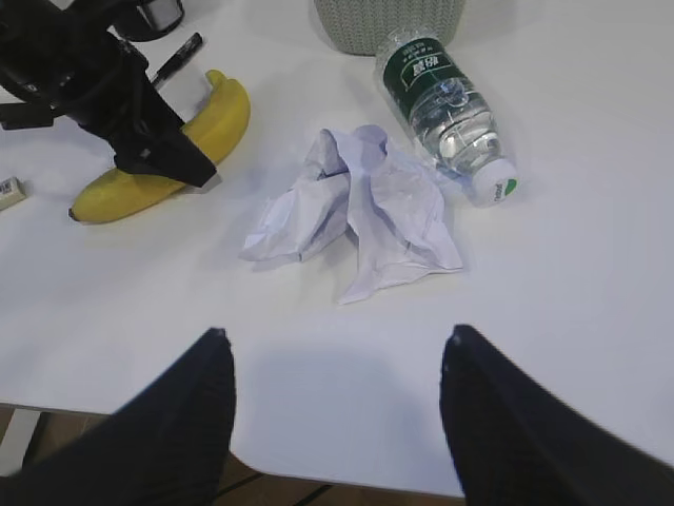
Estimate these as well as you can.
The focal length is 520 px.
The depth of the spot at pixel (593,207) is 39.7cm.
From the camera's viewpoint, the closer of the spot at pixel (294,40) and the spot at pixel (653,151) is the spot at pixel (653,151).
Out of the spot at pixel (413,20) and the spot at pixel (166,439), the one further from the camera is the spot at pixel (413,20).
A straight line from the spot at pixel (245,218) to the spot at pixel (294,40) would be 22.2cm long.
